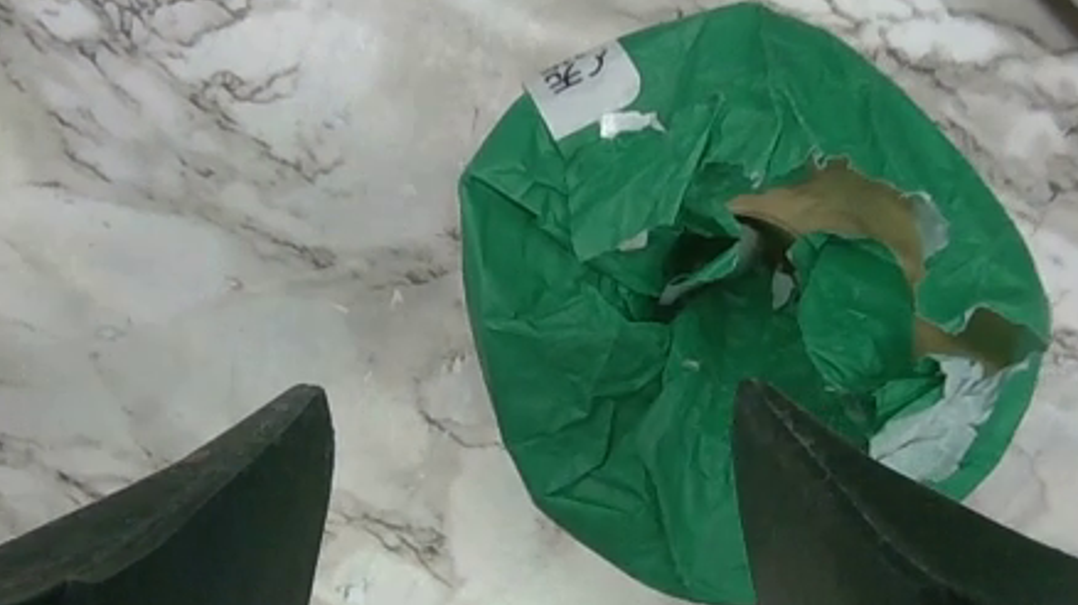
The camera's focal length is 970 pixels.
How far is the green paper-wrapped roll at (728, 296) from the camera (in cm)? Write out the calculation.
Actual size: about 9.4 cm
Opposite edges: (495, 416), (973, 172)
Size in the image = sqrt((973 - 495)^2 + (416 - 172)^2) = 537 px
Depth = focal length * actual size / size in the image = 970 * 9.4 / 537 = 17.0 cm
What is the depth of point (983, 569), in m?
0.076
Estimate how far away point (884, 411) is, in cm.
15.9
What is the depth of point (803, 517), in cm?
10.3
